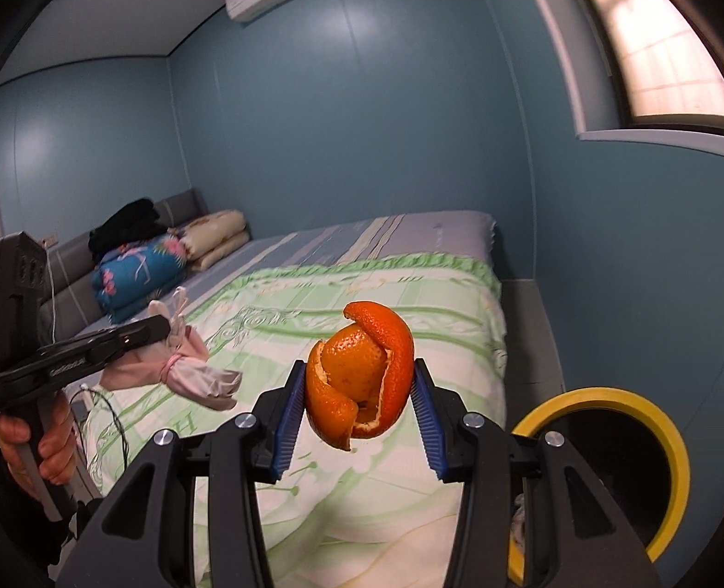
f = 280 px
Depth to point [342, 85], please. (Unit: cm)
Looks like 138.7cm.
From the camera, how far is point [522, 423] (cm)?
Maybe 26.9cm.
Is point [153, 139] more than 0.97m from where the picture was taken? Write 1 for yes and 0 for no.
1
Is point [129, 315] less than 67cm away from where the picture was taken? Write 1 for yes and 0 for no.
0
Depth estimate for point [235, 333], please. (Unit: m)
0.721m.
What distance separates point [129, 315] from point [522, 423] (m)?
I get 1.812m.
